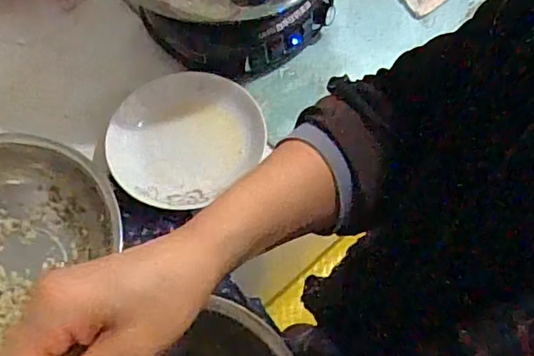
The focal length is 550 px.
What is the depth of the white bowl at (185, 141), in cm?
70.5
